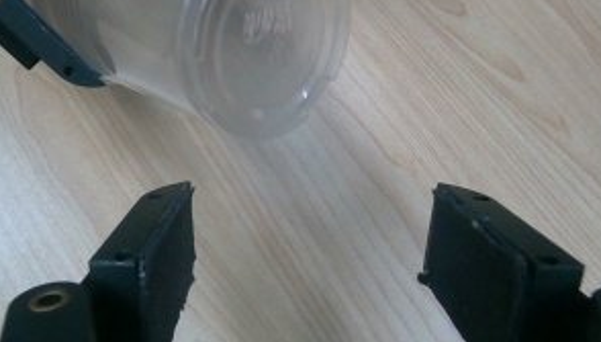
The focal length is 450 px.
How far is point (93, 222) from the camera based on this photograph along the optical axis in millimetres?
195

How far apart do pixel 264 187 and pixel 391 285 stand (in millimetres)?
76

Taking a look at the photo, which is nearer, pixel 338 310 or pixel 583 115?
pixel 338 310

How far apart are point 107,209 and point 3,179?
5.0cm

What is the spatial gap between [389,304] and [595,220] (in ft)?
0.402

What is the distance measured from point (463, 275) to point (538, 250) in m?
0.018

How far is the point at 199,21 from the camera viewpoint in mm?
97

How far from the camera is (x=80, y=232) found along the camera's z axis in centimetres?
19.3

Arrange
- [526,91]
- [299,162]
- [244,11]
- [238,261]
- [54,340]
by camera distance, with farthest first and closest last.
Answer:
[526,91] > [299,162] > [238,261] > [244,11] > [54,340]

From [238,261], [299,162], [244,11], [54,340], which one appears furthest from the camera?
[299,162]

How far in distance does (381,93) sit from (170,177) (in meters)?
0.119

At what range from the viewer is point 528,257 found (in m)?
0.073

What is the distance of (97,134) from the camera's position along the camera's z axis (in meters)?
0.208

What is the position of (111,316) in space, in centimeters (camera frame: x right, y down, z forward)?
(-3.1, 2.3, 6.8)

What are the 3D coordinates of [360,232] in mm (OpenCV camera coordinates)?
(29, 30, 217)

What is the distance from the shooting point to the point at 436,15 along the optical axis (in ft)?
0.870

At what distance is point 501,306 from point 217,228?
0.484ft

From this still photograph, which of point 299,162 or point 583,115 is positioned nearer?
point 299,162

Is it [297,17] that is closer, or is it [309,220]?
[297,17]

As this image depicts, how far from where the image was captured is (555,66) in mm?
268

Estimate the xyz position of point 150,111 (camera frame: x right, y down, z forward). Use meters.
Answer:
(-0.075, -0.029, 0.216)

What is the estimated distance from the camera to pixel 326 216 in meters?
0.216

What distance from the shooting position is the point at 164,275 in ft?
0.258
